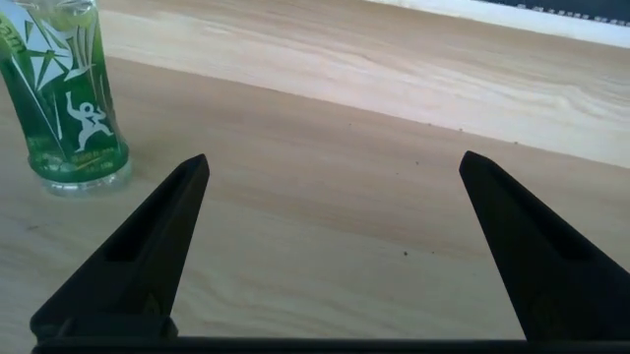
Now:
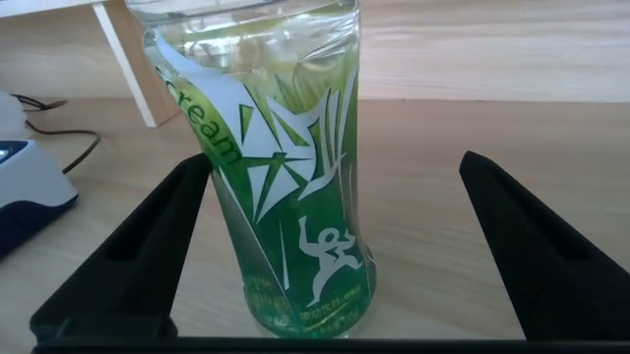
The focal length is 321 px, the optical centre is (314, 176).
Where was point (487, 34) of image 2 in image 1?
[279, 47]
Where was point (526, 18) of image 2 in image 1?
[299, 42]
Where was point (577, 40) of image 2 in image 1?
[327, 64]
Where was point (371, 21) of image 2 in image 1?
[206, 16]
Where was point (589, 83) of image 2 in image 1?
[335, 92]
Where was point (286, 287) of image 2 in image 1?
[60, 137]
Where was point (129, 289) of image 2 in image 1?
on the gripper
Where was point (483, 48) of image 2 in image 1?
[277, 56]
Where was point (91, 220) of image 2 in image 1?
out of view
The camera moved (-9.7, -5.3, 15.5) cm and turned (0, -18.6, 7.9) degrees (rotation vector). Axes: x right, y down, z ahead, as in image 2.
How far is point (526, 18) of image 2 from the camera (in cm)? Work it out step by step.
In image 1: (299, 42)
Lens distortion: small
Without the rotation = (299, 42) rotated by (0, 18.6, -7.9) degrees = (386, 34)
Parallax in x = 386 - 526 = -140 px
Pixels from centre = 386 - 314 = 72 px
Depth = (focal length * move right - pixels from centre * move ahead) / parallax = (321 * (-9.7) - 72 * 15.5) / (-140) = (-3113.7 - 1116) / (-140) = -4229.7 / (-140) = 30.2 cm
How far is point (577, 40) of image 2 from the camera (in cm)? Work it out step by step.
In image 1: (327, 64)
Lens distortion: small
Without the rotation = (327, 64) rotated by (0, 18.6, -7.9) degrees = (419, 49)
Parallax in x = 419 - 577 = -158 px
Pixels from centre = 419 - 314 = 105 px
Depth = (focal length * move right - pixels from centre * move ahead) / parallax = (321 * (-9.7) - 105 * 15.5) / (-158) = (-3113.7 - 1627.5) / (-158) = -4741.2 / (-158) = 30.0 cm
